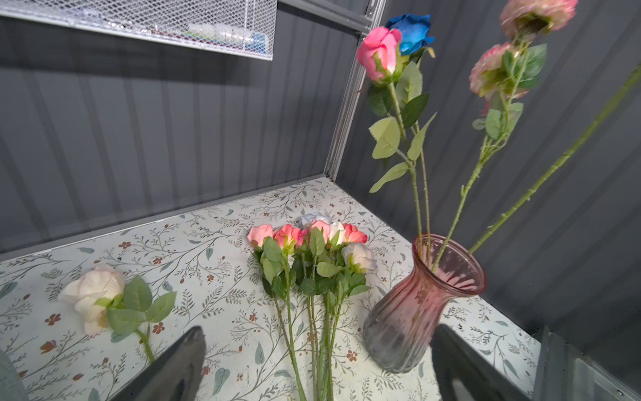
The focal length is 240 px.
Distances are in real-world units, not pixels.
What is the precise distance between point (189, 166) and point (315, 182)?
39.9 cm

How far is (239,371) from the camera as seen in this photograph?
35.0 centimetres

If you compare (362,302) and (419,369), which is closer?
(419,369)

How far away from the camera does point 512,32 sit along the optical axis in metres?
0.335

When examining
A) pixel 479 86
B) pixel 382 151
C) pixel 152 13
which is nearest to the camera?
pixel 382 151

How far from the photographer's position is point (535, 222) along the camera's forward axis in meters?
0.535

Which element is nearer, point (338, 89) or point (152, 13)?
point (152, 13)

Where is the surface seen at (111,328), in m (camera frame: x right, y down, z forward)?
(-0.316, 0.180, 0.354)

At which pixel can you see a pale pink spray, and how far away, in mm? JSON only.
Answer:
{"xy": [538, 7], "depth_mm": 302}

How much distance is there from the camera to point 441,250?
13.99 inches

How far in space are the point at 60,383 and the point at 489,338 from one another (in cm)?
71.5

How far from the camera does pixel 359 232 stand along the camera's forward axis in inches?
22.89

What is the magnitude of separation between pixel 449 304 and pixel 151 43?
0.769 m

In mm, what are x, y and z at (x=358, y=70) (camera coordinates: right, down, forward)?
(119, -378, 748)

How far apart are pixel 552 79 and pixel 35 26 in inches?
33.59

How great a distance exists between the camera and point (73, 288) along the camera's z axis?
1.096 feet

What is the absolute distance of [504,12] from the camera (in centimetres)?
33.4

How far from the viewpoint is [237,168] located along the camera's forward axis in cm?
66.4
